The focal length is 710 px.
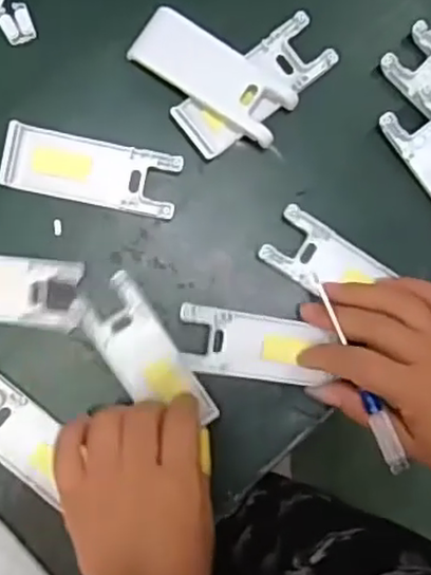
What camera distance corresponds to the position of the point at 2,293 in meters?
0.432

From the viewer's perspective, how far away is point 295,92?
1.458ft

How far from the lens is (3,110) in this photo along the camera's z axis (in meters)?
0.437

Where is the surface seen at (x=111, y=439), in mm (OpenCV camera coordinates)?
(-56, 82, 386)

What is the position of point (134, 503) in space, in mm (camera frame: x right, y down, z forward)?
(-41, 112, 366)

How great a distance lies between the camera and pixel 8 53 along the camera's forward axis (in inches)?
17.25

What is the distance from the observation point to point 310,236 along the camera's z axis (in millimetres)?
444

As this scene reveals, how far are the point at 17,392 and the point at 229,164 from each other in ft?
0.630

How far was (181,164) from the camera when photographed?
43.4 cm

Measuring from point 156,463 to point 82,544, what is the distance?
0.056 metres

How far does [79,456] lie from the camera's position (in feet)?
1.262

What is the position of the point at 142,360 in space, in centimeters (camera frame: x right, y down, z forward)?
(-4.5, 4.5, 43.6)

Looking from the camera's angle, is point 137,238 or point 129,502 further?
point 137,238

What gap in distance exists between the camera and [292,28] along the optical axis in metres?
0.445

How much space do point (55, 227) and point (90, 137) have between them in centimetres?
6.0

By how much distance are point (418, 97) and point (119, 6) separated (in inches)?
7.75

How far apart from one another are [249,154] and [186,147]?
4.1cm

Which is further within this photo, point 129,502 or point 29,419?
point 29,419

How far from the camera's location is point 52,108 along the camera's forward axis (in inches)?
17.32

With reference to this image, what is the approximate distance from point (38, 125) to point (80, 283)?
10.1 centimetres
